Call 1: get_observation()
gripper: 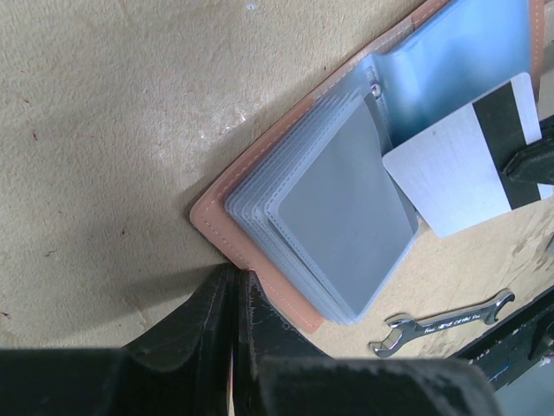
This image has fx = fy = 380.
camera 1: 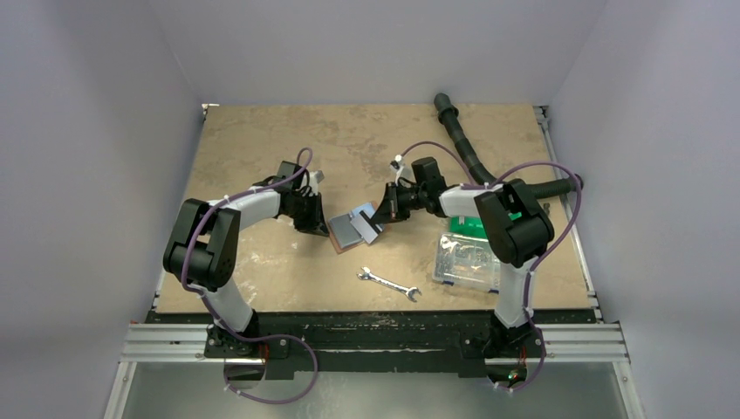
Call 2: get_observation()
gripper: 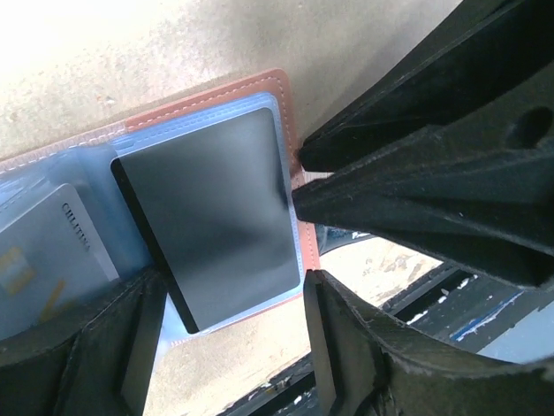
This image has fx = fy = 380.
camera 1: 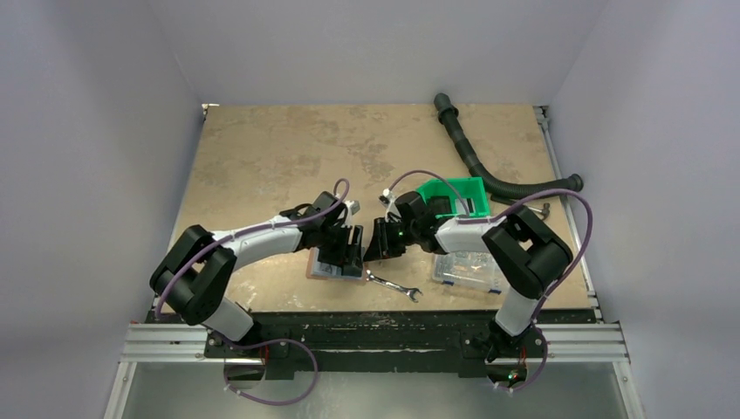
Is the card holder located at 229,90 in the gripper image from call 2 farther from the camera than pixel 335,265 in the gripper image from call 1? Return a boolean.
false
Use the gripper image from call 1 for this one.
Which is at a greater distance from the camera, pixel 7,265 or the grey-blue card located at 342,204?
the grey-blue card located at 342,204
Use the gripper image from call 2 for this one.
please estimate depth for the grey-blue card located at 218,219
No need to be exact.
5 inches
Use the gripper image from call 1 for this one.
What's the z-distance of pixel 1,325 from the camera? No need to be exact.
4 inches
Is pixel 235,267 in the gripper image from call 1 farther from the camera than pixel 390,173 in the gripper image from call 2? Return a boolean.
true
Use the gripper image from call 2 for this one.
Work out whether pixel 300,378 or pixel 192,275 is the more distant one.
pixel 300,378
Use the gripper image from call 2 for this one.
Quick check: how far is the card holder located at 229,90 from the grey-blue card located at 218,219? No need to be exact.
2 inches
